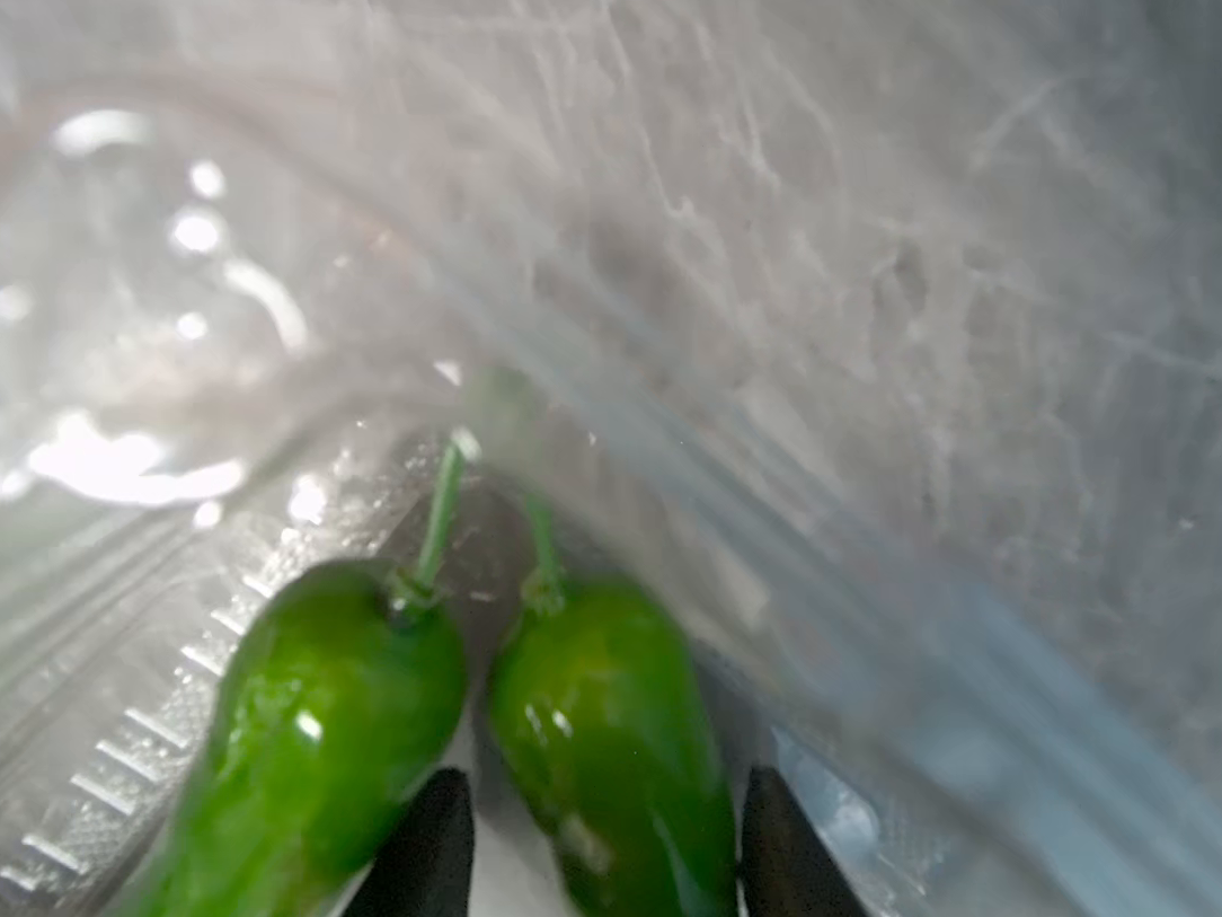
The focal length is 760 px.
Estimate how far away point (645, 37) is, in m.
0.086
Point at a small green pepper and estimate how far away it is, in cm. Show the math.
Location: (599, 715)
Edges: (533, 814), (719, 757)
Apparent size = sqrt((719 - 533)^2 + (814 - 757)^2) = 195 px
Real size: about 2.1 cm
Distance = focal length * real size / apparent size = 760 * 2.1 / 195 = 8.2 cm
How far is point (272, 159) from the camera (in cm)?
8.8
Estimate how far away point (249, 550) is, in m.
0.097
